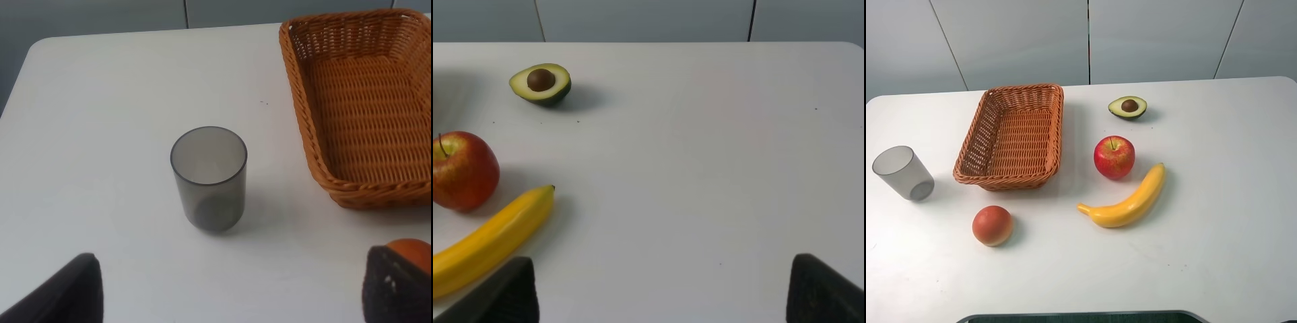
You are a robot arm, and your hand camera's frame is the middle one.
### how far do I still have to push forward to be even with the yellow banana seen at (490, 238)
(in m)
Approximately 0.240 m

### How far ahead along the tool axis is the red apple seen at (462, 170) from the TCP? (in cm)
Approximately 28.3 cm

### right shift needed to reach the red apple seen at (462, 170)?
No

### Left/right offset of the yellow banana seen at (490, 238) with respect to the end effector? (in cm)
Left by 14.7 cm

